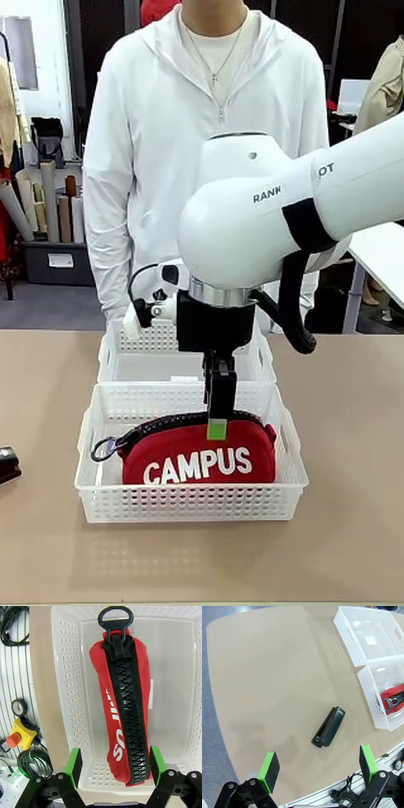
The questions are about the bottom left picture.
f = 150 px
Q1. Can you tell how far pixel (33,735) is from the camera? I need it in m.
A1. It's about 0.433 m away.

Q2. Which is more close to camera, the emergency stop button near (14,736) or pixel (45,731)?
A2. The closer one is pixel (45,731).

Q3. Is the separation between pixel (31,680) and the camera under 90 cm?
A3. Yes

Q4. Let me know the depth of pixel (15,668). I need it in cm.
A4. Estimated at 41.9 cm.

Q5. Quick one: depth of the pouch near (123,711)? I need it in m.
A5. About 0.149 m.

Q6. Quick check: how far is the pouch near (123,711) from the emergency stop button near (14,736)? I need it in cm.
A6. It's about 38.8 cm.

